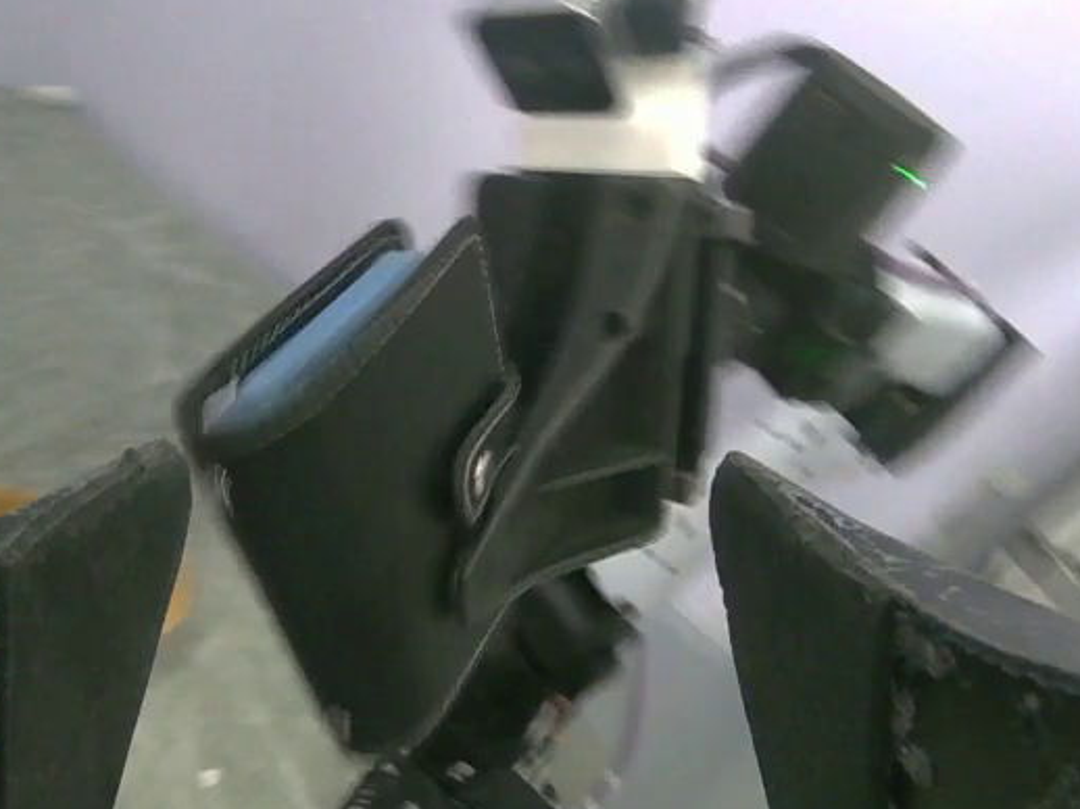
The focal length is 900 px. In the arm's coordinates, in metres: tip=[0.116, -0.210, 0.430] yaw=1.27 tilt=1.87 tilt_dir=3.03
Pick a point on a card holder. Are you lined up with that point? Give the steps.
Card holder: at (342, 413)
Where the gripper would land if it went straight down: below the image
Gap right in the image ~ -0.016 m
Gap up in the image ~ 0.017 m
Image right, in the arm's axes = (cos(yaw), sin(yaw)) = (cos(1.27), sin(1.27)) = (0.296, 0.955)
Image up, in the arm's axes = (-sin(yaw), cos(yaw)) = (-0.955, 0.296)
Move = gap right * image right + gap up * image up = -0.016 * (0.296, 0.955) + 0.017 * (-0.955, 0.296) = (-0.021, -0.010) m
New position = tip + move = (0.116, -0.210) + (-0.021, -0.010) = (0.095, -0.220) m
Distance to move = sqrt((-0.021)**2 + (-0.010)**2) = 0.023 m
Lined up (within 0.02 m)? 0.023 >= 0.02, so no
